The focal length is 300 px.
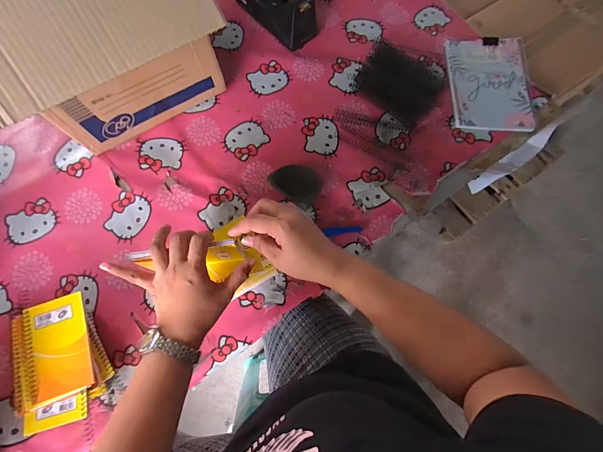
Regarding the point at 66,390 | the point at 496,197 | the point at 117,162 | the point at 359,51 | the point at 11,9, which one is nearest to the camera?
the point at 11,9

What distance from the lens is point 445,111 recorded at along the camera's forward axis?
603mm

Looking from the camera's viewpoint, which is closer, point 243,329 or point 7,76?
point 7,76

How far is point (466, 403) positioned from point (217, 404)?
998 millimetres

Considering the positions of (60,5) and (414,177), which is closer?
(60,5)

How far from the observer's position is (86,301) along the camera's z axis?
0.49m

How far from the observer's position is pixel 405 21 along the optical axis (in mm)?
674

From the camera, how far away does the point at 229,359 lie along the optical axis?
1.11 metres

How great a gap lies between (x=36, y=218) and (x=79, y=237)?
8.9 cm

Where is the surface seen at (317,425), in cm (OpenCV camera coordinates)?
(1.3, 16.1, 24.3)

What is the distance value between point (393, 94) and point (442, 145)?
143 millimetres

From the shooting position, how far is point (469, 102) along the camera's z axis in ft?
1.97

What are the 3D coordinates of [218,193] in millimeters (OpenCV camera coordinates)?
(-150, -60, 550)

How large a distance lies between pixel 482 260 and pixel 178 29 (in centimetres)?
125.1

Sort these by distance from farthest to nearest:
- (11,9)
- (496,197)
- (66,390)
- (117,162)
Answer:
(496,197), (117,162), (66,390), (11,9)

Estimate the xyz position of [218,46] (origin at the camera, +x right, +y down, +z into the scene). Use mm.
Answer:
(-176, -381, 641)

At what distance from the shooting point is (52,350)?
0.42m

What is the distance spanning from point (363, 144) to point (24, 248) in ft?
2.07

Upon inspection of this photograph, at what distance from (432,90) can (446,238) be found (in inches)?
29.87

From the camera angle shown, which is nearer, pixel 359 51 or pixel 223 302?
pixel 223 302

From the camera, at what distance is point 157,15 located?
0.33 meters

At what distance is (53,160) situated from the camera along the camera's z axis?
563 millimetres

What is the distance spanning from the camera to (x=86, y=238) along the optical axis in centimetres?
52.3
